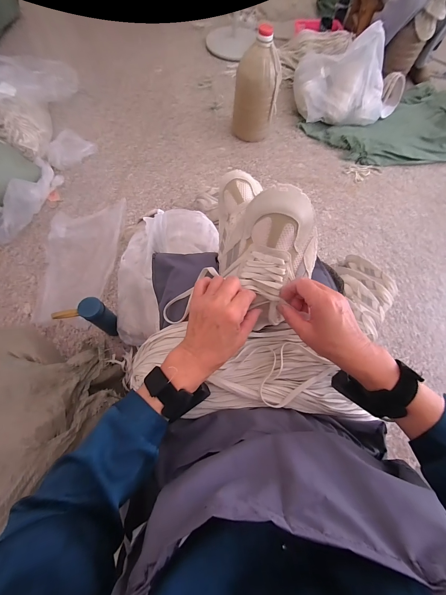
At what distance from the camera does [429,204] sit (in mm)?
1166

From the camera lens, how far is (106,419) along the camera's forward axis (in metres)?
0.271

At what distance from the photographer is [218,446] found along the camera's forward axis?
0.323m

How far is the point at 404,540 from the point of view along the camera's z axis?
17.2cm

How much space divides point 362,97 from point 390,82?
0.253 m

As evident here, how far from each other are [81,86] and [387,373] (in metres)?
1.825

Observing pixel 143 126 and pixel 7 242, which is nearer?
pixel 7 242

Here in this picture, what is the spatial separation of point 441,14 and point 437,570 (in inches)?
80.53

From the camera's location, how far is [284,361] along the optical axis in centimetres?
38.1

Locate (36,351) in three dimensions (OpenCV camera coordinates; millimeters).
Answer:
(-475, 137, 636)

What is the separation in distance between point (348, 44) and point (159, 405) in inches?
78.92

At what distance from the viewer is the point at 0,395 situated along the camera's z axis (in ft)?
1.583

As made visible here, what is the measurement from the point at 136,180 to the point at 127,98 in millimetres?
556

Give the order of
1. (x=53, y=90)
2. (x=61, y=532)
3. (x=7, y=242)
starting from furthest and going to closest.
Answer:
(x=53, y=90)
(x=7, y=242)
(x=61, y=532)

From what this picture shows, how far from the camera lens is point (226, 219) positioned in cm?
43.8

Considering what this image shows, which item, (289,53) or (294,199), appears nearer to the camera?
(294,199)

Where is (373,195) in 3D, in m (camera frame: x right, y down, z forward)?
(0.703, -0.479, 1.166)

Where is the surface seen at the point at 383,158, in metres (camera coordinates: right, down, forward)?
(0.806, -0.697, 1.252)

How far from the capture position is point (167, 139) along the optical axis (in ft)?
4.005

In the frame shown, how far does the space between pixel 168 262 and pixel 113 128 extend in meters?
1.172

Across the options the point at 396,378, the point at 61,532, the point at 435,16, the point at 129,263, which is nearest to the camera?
the point at 61,532

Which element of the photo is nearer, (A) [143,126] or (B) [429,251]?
(B) [429,251]

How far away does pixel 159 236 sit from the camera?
0.747 metres
